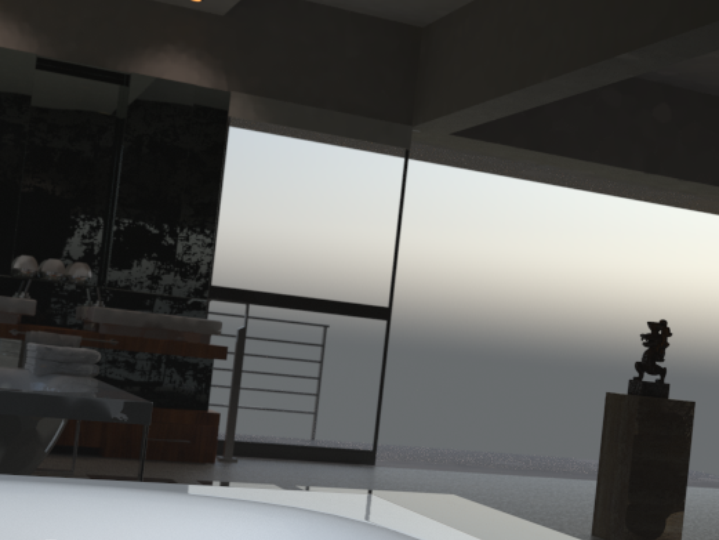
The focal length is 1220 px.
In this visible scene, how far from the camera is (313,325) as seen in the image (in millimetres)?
3498

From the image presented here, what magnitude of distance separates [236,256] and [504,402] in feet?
3.04

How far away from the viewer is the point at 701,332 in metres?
3.94

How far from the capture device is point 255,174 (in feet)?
11.3

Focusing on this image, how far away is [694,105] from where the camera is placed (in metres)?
3.94

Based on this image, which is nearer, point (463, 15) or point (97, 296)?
point (97, 296)

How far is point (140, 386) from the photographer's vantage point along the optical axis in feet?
10.9

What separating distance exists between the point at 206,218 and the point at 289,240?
0.24 m

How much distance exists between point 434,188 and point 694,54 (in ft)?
3.41

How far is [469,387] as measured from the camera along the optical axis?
3.65 m

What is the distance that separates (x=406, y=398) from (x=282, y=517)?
1631 mm

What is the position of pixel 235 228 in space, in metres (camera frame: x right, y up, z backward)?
(-0.34, 0.11, -3.43)

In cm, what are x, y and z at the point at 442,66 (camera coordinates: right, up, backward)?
(25, 60, -365)

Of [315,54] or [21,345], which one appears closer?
[21,345]

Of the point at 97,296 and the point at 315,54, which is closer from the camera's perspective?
the point at 97,296

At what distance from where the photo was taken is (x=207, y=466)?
11.1 feet

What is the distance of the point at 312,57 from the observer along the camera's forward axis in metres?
3.52

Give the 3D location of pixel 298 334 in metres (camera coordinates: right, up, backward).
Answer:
(-0.17, -0.18, -3.48)

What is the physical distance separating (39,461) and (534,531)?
1.47 m

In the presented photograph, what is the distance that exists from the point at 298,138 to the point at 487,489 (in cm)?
118

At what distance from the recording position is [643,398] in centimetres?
385
